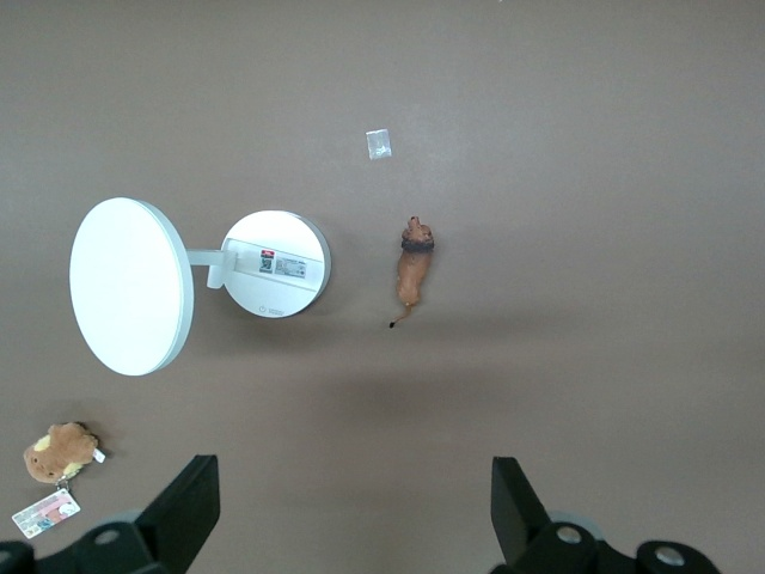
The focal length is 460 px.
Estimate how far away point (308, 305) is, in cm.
53.9
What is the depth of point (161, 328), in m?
0.292
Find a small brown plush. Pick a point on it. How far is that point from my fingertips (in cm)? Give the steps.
Where the fingertips would meet: at (357, 467), depth ≈ 16.4 cm
Small brown plush: at (61, 452), depth ≈ 55.5 cm
Forward = object depth - fingertip depth = 55.5 - 16.4 = 39.1 cm
Right of the fingertips ≈ -38.2 cm
Down from the fingertips ≈ 13.2 cm
Total distance = sqrt(forward^2 + right^2 + down^2) = sqrt(39.1^2 + (-38.2)^2 + 13.2^2) = 56.2 cm
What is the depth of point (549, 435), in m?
0.543
